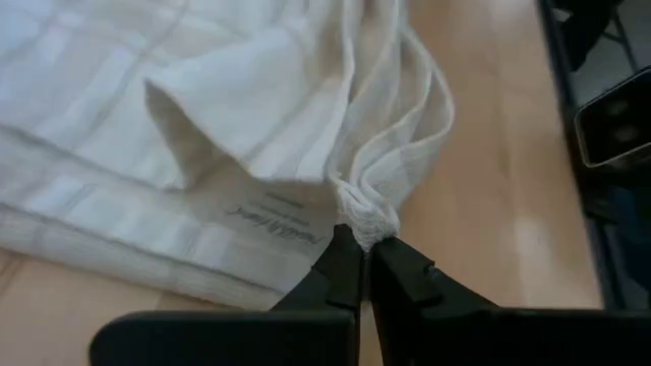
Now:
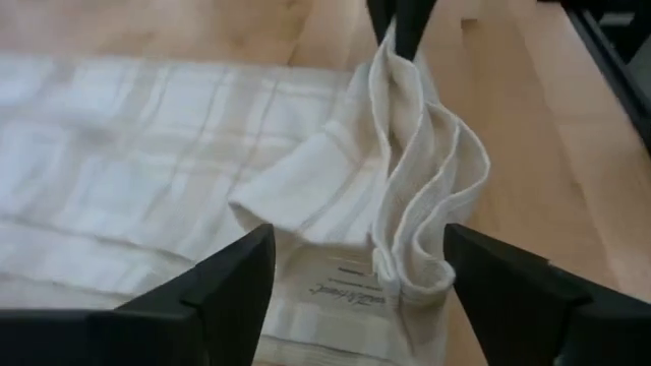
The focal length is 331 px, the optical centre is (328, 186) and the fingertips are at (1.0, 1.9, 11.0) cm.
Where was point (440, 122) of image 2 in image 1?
[409, 59]
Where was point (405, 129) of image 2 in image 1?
[367, 53]
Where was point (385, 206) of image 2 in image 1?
[339, 141]
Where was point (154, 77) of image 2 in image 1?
out of view
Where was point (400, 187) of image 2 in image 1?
[355, 125]
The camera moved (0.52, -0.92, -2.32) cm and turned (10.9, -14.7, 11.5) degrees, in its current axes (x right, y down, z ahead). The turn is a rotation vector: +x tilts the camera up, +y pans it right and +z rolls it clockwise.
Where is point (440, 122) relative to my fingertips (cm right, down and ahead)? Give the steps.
Same point in image 1: (409, 59)
Lens distortion: small
Without the rotation = (409, 59) rotated by (-10.9, 14.7, -11.5) degrees = (476, 97)
Parallax in x = 476 − 440 = 36 px
Pixels from centre = 476 − 328 = 148 px
Depth = (focal length × move right − pixels from centre × move ahead) / parallax = (331 × 0.52 − 148 × (-2.32)) / 36 = (172.12 − (-343.36)) / 36 = 515.48 / 36 = 14.3 cm
Right of the camera = (x − centre x) × depth / focal length = (440 − 328) × 14.3 / 331 = 4.8 cm
Down from the camera = (y − centre y) × depth / focal length = (122 − 186) × 14.3 / 331 = -2.8 cm
From the fingertips = (right, down, depth) − fingertips = (4.8, -2.8, 14.3) − (1.0, 1.9, 11.0) = (3.8, -4.7, 3.3) cm
Between the fingers? no
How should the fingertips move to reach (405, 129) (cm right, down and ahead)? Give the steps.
Same point in image 1: (367, 53)
Lens distortion: small
Without the rotation = (367, 53) rotated by (-10.9, 14.7, -11.5) degrees = (431, 103)
Parallax in x = 431 − 405 = 26 px
Pixels from centre = 431 − 328 = 103 px
Depth = (focal length × move right − pixels from centre × move ahead) / parallax = (331 × 0.52 − 103 × (-2.32)) / 26 = (172.12 − (-238.96)) / 26 = 411.08 / 26 = 15.8 cm
Right of the camera = (x − centre x) × depth / focal length = (405 − 328) × 15.8 / 331 = 3.7 cm
Down from the camera = (y − centre y) × depth / focal length = (129 − 186) × 15.8 / 331 = -2.7 cm
From the fingertips = (right, down, depth) − fingertips = (3.7, -2.7, 15.8) − (1.0, 1.9, 11.0) = (2.7, -4.6, 4.8) cm
Between the fingers? no
